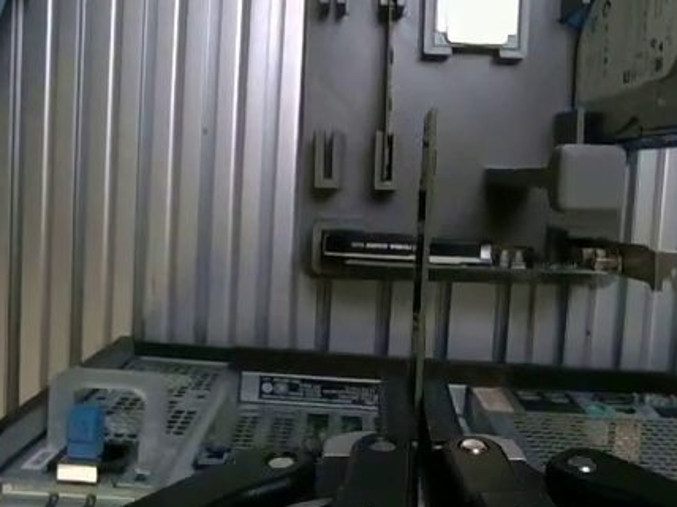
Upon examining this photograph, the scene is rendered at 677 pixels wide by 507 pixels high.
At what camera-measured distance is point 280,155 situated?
1.312 ft

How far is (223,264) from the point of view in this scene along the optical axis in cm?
40.7

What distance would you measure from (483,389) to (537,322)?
61mm

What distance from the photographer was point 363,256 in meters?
0.33

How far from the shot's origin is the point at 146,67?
15.62 inches

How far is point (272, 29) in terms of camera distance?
15.47 inches

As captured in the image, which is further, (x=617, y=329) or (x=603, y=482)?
(x=617, y=329)

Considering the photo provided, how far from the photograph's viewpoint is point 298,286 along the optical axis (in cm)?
40.9

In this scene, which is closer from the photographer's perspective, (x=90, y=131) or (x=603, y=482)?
(x=603, y=482)

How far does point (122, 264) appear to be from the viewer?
40.6cm

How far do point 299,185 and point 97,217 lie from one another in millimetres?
131

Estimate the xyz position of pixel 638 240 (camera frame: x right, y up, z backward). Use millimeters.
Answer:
(200, 8, -407)

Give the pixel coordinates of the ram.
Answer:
(424, 244)

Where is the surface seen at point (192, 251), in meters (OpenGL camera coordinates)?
(-0.094, 0.001, -0.406)

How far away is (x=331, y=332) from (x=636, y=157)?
0.766 ft

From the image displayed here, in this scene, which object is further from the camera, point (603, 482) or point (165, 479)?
point (165, 479)

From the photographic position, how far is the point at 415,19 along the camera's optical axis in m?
0.38

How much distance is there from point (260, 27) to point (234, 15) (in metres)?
0.02
